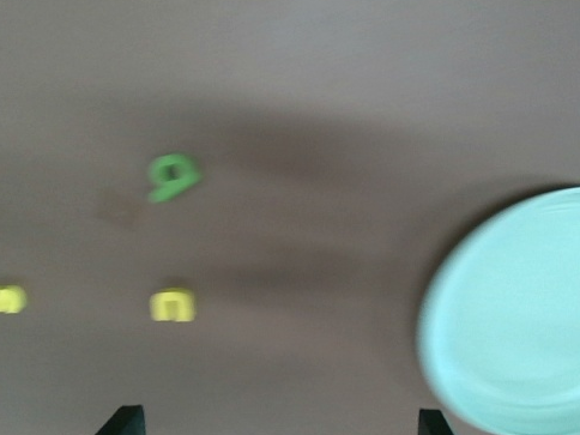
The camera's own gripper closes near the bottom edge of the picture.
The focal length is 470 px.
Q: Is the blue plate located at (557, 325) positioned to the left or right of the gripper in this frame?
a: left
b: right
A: b
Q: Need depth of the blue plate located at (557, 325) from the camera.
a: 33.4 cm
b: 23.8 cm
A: a
